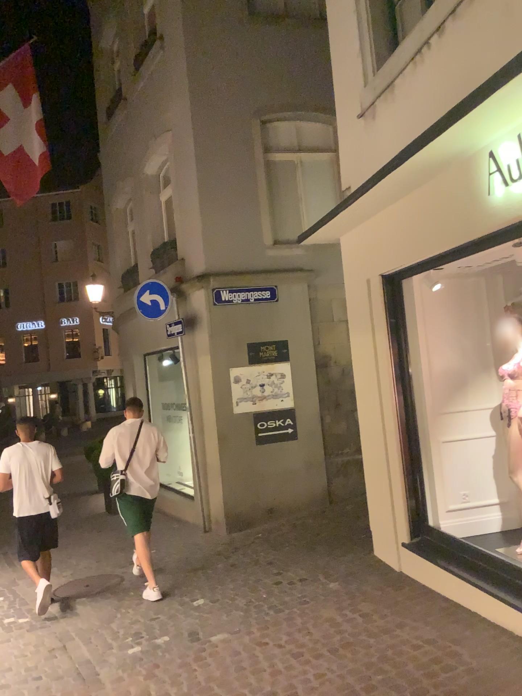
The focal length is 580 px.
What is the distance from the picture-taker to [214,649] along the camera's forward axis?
389 cm

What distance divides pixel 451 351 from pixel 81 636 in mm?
3680

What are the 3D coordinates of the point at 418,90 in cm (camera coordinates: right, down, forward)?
(111, -176, 406)

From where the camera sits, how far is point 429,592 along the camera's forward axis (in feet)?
14.1

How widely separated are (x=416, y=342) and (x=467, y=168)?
1759mm

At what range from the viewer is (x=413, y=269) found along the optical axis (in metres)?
4.23

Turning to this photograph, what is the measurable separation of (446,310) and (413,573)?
2.14 meters

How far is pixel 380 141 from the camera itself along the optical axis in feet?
15.3

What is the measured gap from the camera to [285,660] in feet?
11.8

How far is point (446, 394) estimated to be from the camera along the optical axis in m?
4.86

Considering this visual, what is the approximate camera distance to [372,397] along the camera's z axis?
500 cm

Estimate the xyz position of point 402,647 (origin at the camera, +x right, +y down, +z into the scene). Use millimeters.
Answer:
(874, 1879, 3545)

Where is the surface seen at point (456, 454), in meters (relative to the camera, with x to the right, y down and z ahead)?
(1.64, 0.95, 4.83)

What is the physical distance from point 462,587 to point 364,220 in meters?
2.82

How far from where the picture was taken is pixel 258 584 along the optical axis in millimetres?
4988

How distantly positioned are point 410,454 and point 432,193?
2.21 meters

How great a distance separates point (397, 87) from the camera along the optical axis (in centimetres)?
439
